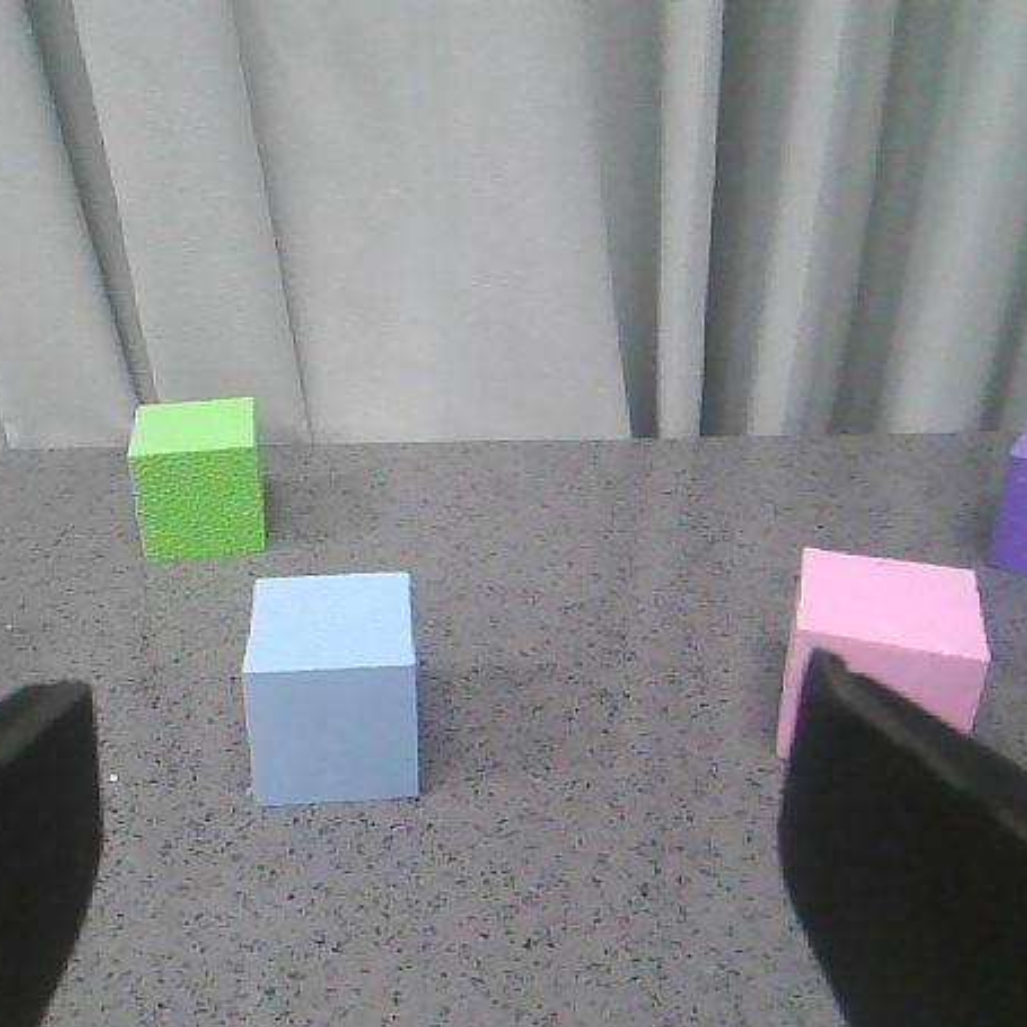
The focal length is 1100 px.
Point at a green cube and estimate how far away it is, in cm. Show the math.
Pixel: (192, 450)
Opposite edges: (188, 403), (203, 553)
Apparent size = sqrt((203 - 188)^2 + (553 - 403)^2) = 151 px
Real size ≈ 7.9 cm
Depth = focal length * real size / apparent size = 1100 * 7.9 / 151 = 57.5 cm
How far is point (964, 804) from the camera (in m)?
0.079
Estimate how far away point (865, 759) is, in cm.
9.1
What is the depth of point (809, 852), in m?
0.100
